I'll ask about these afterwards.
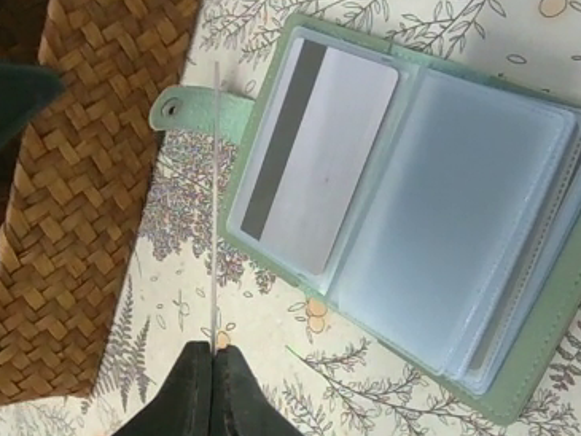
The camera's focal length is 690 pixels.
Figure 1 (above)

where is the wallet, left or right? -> right
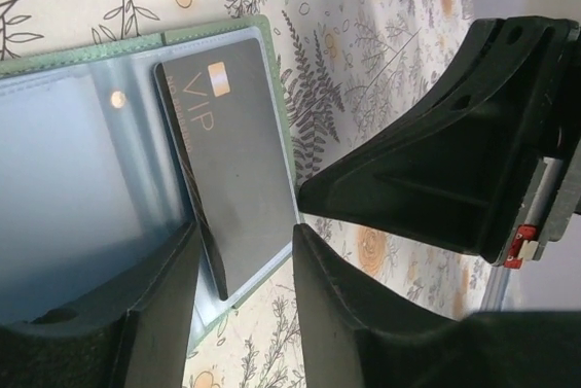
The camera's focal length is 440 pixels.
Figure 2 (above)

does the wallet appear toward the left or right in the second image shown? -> left
